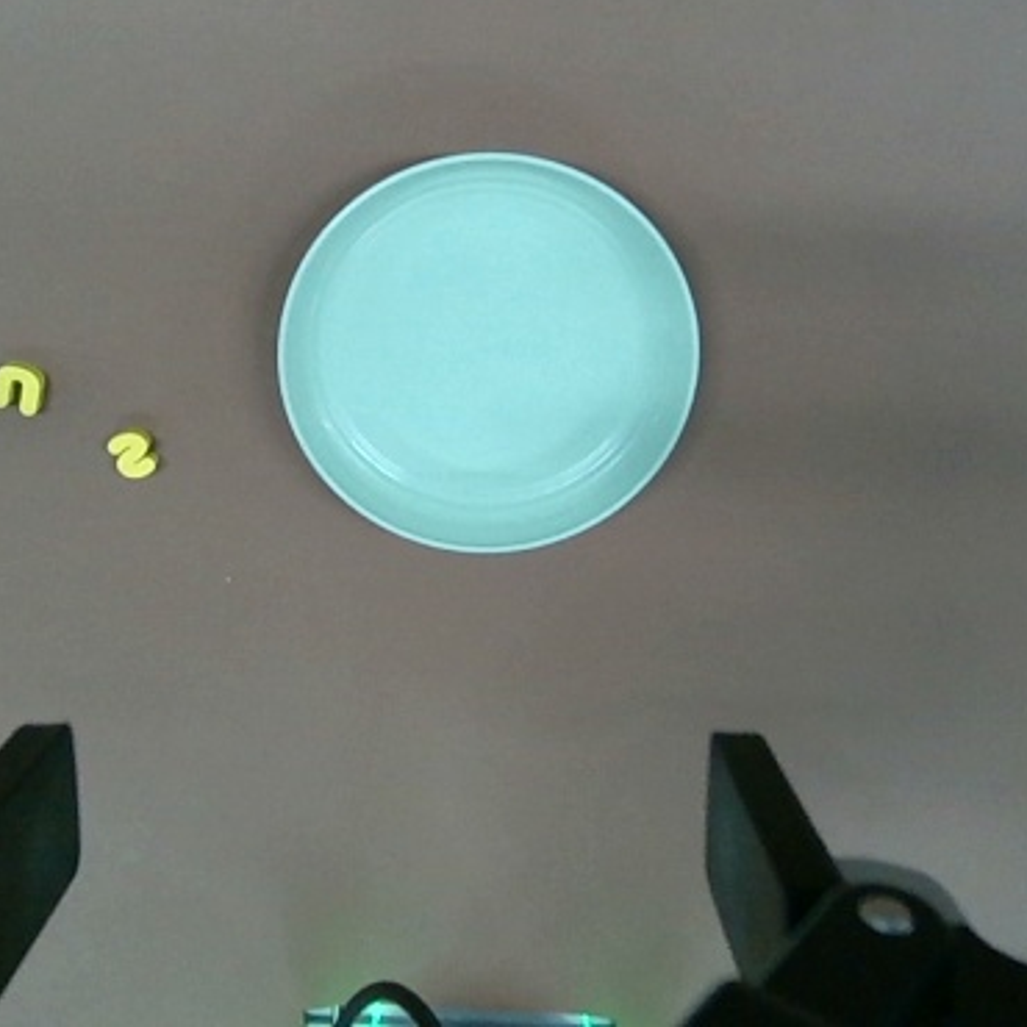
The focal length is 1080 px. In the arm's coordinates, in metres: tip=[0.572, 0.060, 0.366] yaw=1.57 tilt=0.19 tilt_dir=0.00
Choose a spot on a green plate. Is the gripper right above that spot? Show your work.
Green plate: pixel (489, 348)
Where the gripper would land: (441, 263)
Gap right in the image ≈ 0.022 m
Gap up in the image ≈ -0.043 m
Image right, in the arm's axes = (cos(yaw), sin(yaw)) = (cos(1.57), sin(1.57)) = (0.001, 1.000)
Image up, in the arm's axes = (-sin(yaw), cos(yaw)) = (-1.000, 0.001)
Move = gap right × image right + gap up × image up = 0.022 × (0.001, 1.000) + (-0.043) × (-1.000, 0.001) = (0.043, 0.022) m
Target = tip + move = (0.572, 0.060) + (0.043, 0.022) = (0.615, 0.082) m
Length of the move = √(0.043² + 0.022²) = 0.048 m
Lined up (within 0.02 m)? 0.048 ≥ 0.02, so no
